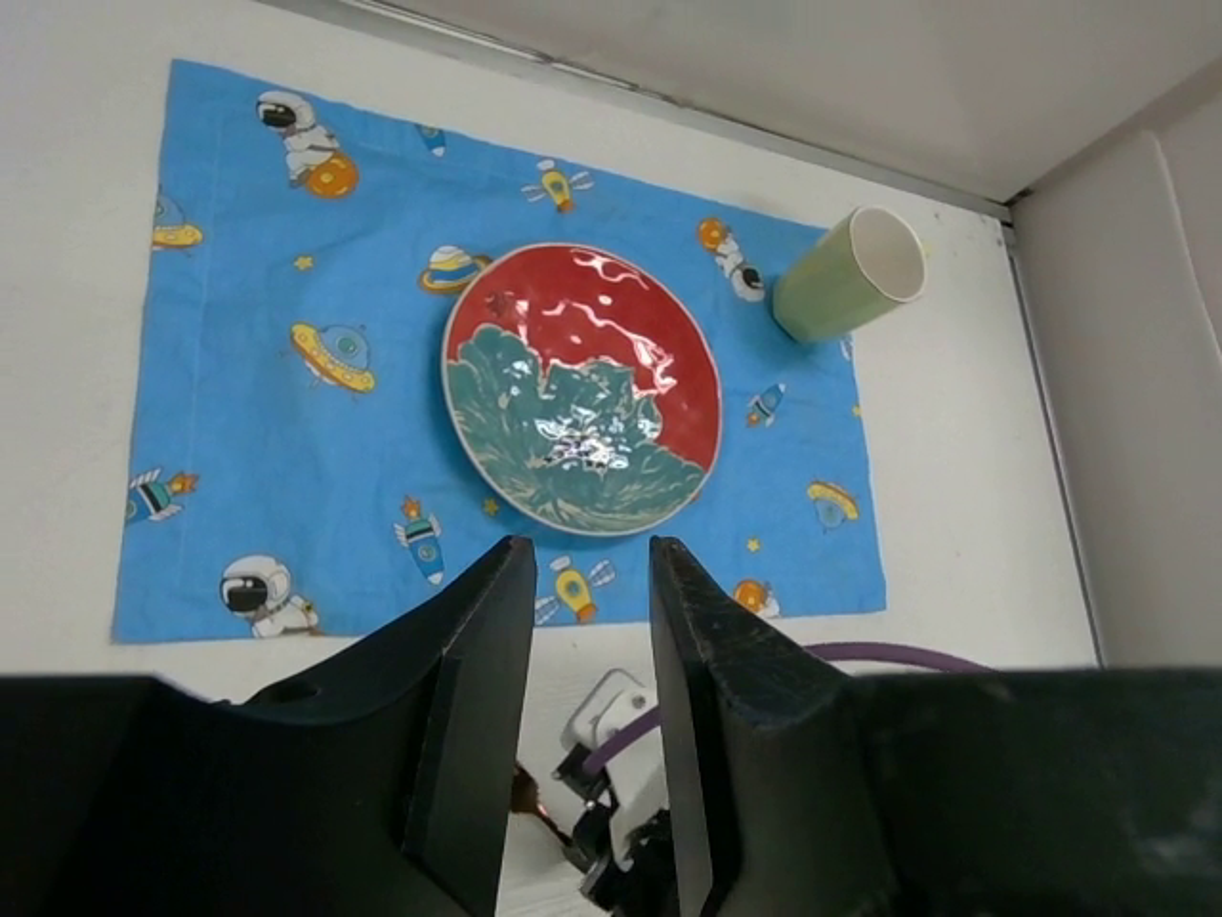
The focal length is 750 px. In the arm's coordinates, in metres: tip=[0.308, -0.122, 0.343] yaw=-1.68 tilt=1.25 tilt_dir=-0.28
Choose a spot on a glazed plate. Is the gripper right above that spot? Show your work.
Glazed plate: at (583, 411)
Where the gripper would land: (348, 660)
Error right in the picture ≈ 0.141 m
Error up in the picture ≈ 0.175 m
Picture right, in the arm's axes = (cos(yaw), sin(yaw)) = (cos(-1.68), sin(-1.68)) = (-0.109, -0.994)
Picture up, in the arm's axes = (-sin(yaw), cos(yaw)) = (0.994, -0.109)
Move = error right * picture right + error up * picture up = 0.141 * (-0.109, -0.994) + 0.175 * (0.994, -0.109) = (0.159, -0.159) m
New position = tip + move = (0.308, -0.122) + (0.159, -0.159) = (0.467, -0.281) m
Length of the move = sqrt(0.159^2 + (-0.159)^2) = 0.225 m
Lined up (within 0.02 m)? 0.225 >= 0.02, so no
